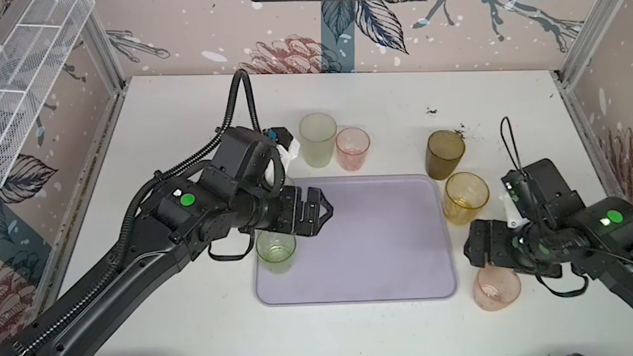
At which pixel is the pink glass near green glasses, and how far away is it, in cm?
(352, 144), 105.7 cm
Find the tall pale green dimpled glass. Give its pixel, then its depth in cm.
(317, 131), 98.6 cm
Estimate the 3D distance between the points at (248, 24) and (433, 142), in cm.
51.8
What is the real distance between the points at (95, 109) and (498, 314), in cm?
102.0
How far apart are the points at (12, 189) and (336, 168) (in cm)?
62.7
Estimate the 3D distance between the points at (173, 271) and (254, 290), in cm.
41.9
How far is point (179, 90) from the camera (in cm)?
123.3
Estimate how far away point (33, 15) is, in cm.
86.7
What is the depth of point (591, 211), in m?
0.526
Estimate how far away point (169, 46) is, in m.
1.200
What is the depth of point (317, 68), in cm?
125.6
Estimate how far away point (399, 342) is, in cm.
84.0
